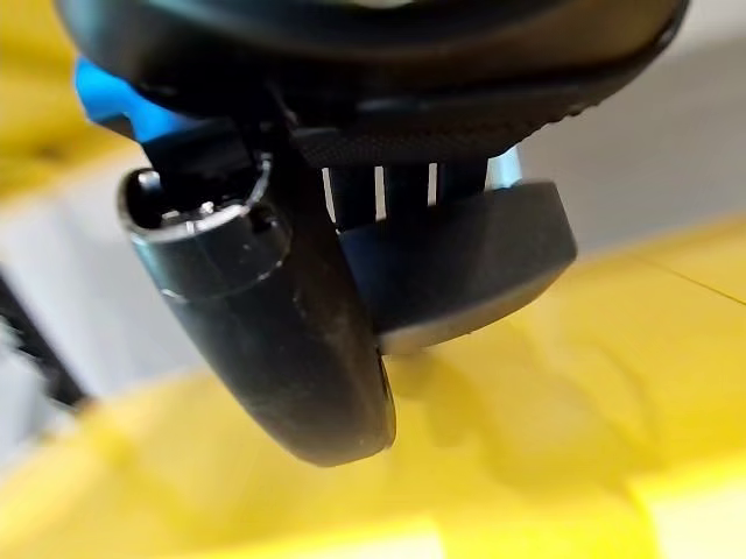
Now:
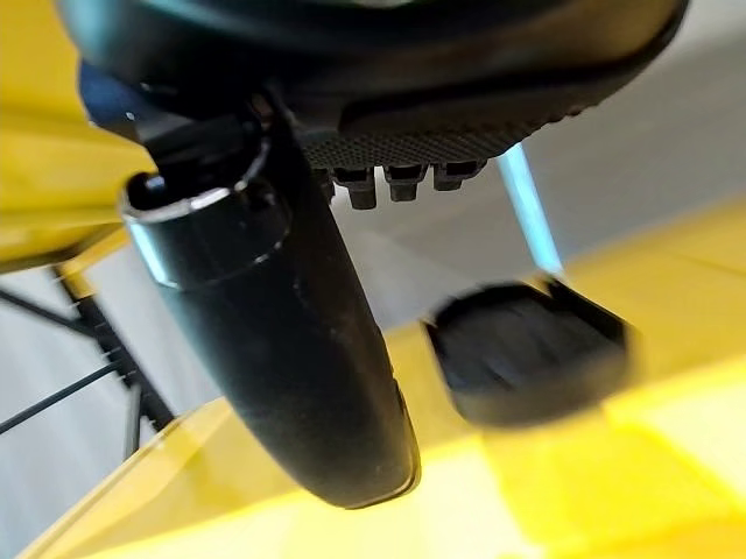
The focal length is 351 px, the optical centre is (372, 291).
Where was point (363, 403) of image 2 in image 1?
on the gripper
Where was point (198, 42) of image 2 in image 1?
on the gripper
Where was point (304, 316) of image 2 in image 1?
on the gripper
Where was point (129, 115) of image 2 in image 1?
on the gripper
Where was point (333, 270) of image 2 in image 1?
on the gripper
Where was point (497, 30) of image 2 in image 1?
on the gripper
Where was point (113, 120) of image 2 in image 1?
on the gripper
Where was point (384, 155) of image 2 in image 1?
on the gripper
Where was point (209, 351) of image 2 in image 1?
on the gripper
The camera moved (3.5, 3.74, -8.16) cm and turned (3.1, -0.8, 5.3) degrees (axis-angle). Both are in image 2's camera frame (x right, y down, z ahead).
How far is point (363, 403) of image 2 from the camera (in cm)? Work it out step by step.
In image 1: it moves with the camera, so can't triangulate
Depth ≈ 8.6 cm
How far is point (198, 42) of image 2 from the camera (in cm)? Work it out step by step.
In image 1: it moves with the camera, so can't triangulate
Depth ≈ 4.3 cm
